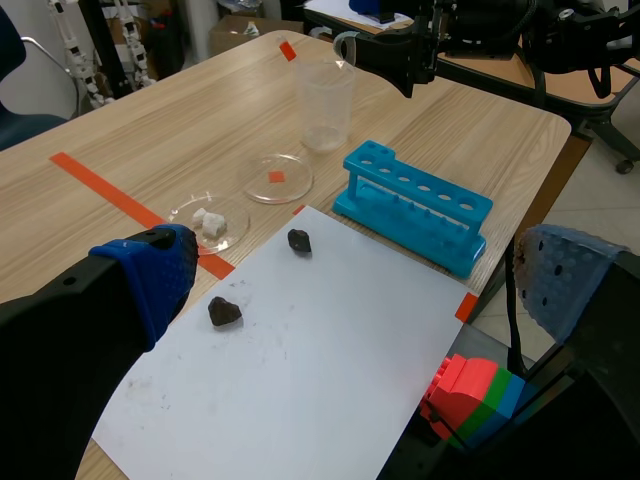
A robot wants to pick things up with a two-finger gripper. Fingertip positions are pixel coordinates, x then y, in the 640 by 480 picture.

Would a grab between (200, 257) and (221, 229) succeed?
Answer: No

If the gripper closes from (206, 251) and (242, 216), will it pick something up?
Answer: No

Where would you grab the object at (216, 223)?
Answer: [[192, 207], [225, 246]]

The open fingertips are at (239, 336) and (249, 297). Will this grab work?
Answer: No

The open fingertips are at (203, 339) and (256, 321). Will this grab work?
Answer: No

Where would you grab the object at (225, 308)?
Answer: [[199, 321], [250, 305]]

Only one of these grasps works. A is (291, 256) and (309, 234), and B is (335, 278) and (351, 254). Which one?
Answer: A

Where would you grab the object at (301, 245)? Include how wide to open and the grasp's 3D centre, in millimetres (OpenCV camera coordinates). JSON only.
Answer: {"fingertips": [[290, 265], [306, 226]], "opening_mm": 56, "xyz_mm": [-26, -2, 413]}

